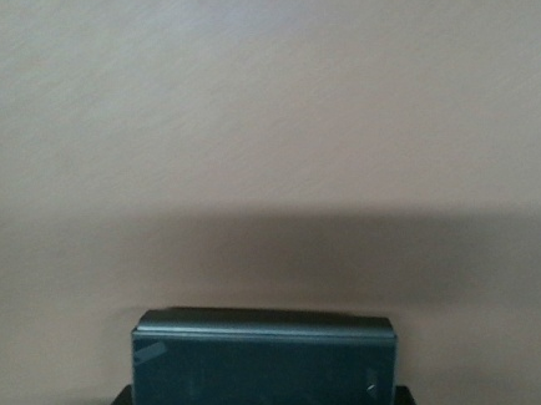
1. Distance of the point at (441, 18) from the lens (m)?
0.142 m
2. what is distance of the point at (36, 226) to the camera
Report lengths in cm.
15.0 cm
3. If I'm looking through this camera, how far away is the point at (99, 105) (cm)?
14.6 cm
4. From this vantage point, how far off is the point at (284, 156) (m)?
0.147 m
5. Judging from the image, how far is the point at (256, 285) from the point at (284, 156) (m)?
0.041 m
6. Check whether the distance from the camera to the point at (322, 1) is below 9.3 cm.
nope
